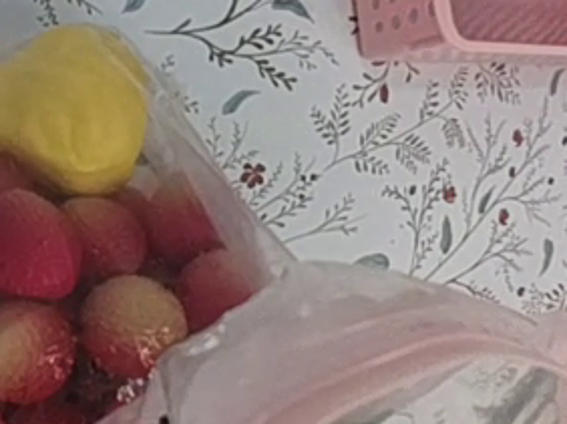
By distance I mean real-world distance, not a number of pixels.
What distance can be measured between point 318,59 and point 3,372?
244 millimetres

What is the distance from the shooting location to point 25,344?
216mm

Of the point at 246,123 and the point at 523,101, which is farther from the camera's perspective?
the point at 523,101

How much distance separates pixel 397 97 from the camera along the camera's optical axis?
1.332 feet

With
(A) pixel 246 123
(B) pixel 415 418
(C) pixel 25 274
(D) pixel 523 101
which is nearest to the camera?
(C) pixel 25 274

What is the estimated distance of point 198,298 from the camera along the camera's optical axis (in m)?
0.247

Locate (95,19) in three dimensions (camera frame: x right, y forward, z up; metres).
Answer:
(-0.089, 0.308, 0.092)

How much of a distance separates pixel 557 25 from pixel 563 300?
0.684 feet

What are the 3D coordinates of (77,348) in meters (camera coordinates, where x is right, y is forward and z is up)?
(-0.070, 0.228, -0.049)

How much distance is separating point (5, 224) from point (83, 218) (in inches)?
1.24

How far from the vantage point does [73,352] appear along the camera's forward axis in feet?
0.745

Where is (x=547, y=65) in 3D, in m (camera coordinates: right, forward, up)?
(0.203, 0.487, 0.104)

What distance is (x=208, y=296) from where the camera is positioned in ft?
0.811

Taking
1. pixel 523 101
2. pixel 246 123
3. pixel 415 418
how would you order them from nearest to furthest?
pixel 246 123, pixel 415 418, pixel 523 101

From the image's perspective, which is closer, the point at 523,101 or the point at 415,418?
the point at 415,418

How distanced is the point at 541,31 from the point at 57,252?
0.398m

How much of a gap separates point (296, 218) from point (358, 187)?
4.5 centimetres

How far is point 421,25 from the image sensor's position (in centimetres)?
33.3

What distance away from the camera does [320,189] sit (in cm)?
37.7

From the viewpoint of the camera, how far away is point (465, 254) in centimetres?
43.8

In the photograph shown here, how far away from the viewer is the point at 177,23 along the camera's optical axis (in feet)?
1.086

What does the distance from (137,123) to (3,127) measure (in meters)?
0.053
